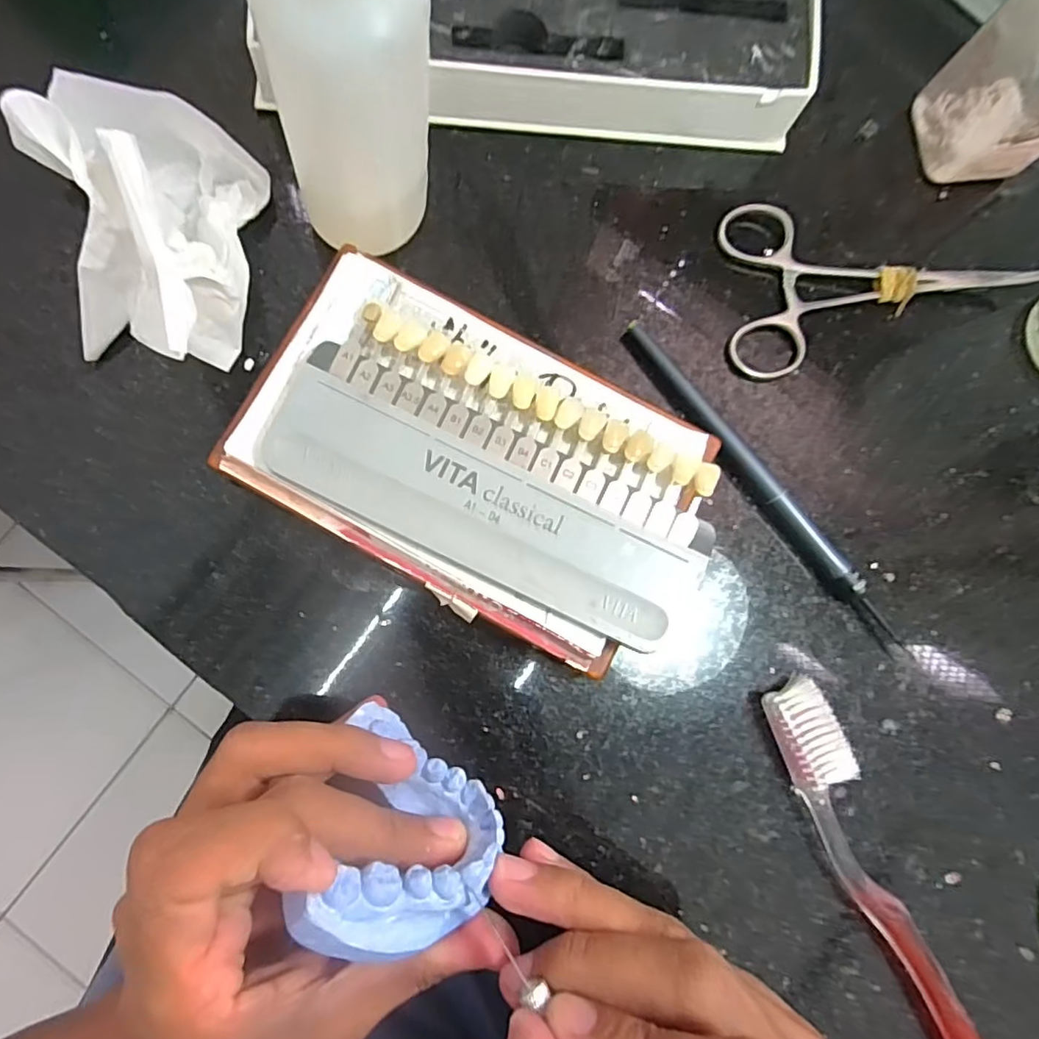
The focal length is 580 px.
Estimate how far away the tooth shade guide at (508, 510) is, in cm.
19.4
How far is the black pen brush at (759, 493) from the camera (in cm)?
21.6
